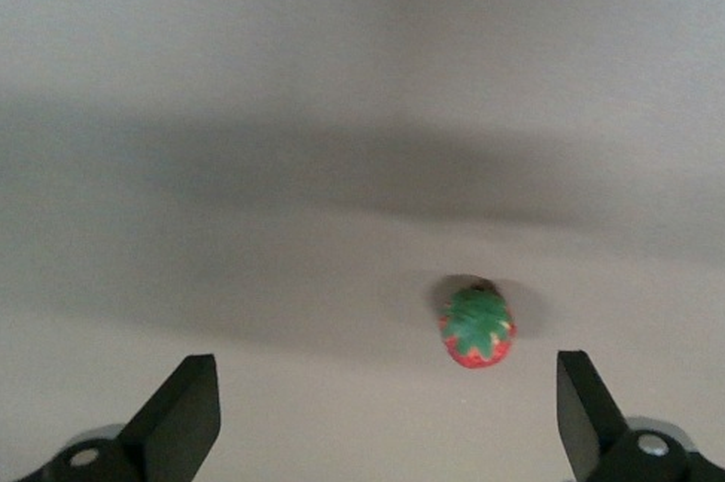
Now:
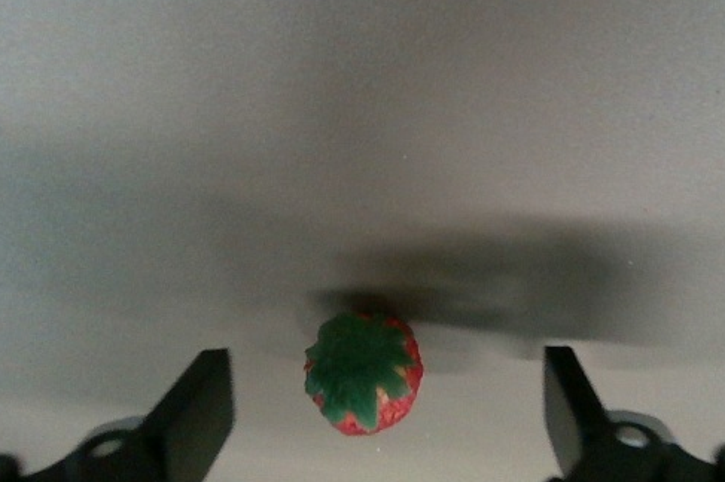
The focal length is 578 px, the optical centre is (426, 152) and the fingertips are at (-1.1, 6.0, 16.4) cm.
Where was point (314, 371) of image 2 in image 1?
[452, 319]
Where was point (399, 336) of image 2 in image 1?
[502, 303]
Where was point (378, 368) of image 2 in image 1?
[491, 321]
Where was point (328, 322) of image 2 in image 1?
[458, 291]
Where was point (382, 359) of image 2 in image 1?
[494, 316]
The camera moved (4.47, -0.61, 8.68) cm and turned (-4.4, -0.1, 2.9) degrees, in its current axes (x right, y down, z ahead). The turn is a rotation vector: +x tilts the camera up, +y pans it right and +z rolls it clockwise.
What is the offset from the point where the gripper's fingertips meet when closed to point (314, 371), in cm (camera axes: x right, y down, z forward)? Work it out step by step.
Match in image 1: (452, 319)
Lens distortion: small
With the camera's turn undone = (452, 319) rotated by (4.4, 0.1, -2.9) degrees = (460, 270)
Disparity in x = 460 - 314 = 146 px
Pixels from centre = 460 - 426 = 34 px
Depth = (focal length * move right - pixels from centre * move ahead) / disparity = (578 * 4.47 - 34 * 8.68) / 146 = (2583.66 - 295.12) / 146 = 2288.54 / 146 = 15.7 cm
Right of the camera = (x - centre x) * depth / focal length = (314 - 426) * 15.7 / 578 = -3.0 cm
Down from the camera = (y - centre y) * depth / focal length = (371 - 152) * 15.7 / 578 = 5.9 cm
From the fingertips = (right, down, depth) - fingertips = (-3.0, 5.9, 15.7) - (-1.1, 6.0, 16.4) = (-1.9, -0.1, -0.7) cm
Between the fingers? yes
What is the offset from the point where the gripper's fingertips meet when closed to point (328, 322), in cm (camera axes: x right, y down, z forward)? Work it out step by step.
Match in image 1: (458, 291)
Lens distortion: small
With the camera's turn undone = (458, 291) rotated by (4.4, 0.1, -2.9) degrees = (464, 243)
Disparity in x = 464 - 328 = 136 px
Pixels from centre = 464 - 426 = 38 px
Depth = (focal length * move right - pixels from centre * move ahead) / disparity = (578 * 4.47 - 38 * 8.68) / 136 = (2583.66 - 329.84) / 136 = 2253.82 / 136 = 16.6 cm
Right of the camera = (x - centre x) * depth / focal length = (328 - 426) * 16.6 / 578 = -2.8 cm
Down from the camera = (y - centre y) * depth / focal length = (322 - 152) * 16.6 / 578 = 4.9 cm
From the fingertips = (right, down, depth) - fingertips = (-2.8, 4.9, 16.6) - (-1.1, 6.0, 16.4) = (-1.7, -1.1, 0.2) cm
Between the fingers? maybe
